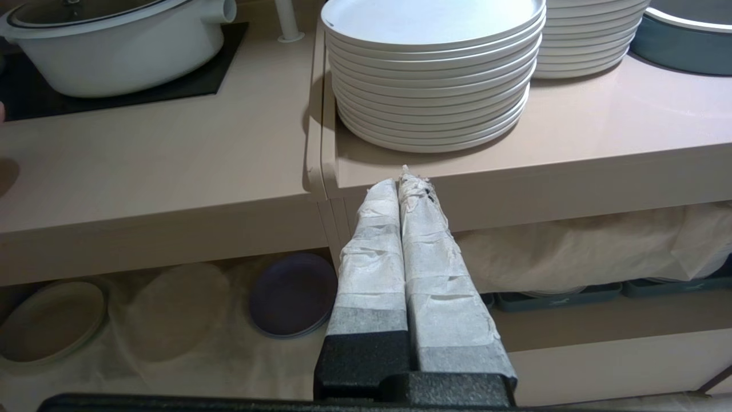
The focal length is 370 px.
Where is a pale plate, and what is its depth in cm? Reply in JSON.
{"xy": [385, 24], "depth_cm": 36.6}
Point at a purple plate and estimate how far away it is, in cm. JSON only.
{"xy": [295, 286], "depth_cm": 78.3}
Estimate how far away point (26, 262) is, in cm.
43.2
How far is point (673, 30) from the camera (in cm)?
46.0
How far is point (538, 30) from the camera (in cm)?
35.8
